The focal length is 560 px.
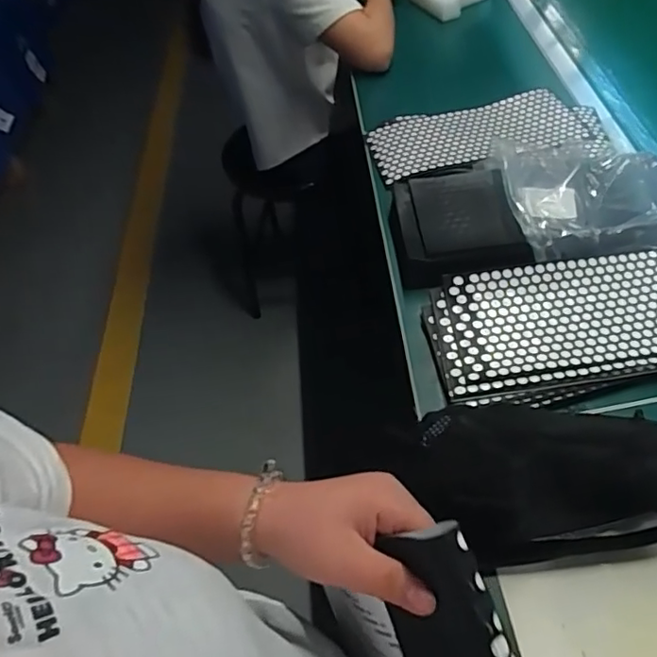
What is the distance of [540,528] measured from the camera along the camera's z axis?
1.397 feet

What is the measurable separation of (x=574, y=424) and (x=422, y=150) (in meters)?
0.491

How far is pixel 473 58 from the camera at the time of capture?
114.6cm

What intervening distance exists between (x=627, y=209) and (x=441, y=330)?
10.24 inches

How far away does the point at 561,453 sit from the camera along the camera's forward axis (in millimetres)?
420

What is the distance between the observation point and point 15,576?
229 millimetres

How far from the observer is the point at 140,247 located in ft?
5.640

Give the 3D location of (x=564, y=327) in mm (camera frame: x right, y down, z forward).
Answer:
(257, -2, 555)

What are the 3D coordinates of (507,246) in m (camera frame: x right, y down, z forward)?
(0.207, -0.093, 0.597)

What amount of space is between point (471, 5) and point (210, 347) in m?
1.075

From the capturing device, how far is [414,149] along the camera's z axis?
0.777 meters

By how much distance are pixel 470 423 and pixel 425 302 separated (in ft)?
0.660

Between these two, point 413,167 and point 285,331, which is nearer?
point 413,167

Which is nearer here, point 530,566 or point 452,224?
point 530,566

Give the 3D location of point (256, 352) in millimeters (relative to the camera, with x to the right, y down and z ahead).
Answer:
(-169, 60, 1606)

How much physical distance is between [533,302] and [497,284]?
44 millimetres

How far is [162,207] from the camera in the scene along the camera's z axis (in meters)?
1.688

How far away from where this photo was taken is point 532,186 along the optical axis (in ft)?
2.103

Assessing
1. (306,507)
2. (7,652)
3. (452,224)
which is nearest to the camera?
(7,652)

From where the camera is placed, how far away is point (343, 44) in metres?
0.906

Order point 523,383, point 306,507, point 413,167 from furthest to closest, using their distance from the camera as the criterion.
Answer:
1. point 413,167
2. point 523,383
3. point 306,507

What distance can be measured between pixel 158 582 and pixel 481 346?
1.291ft
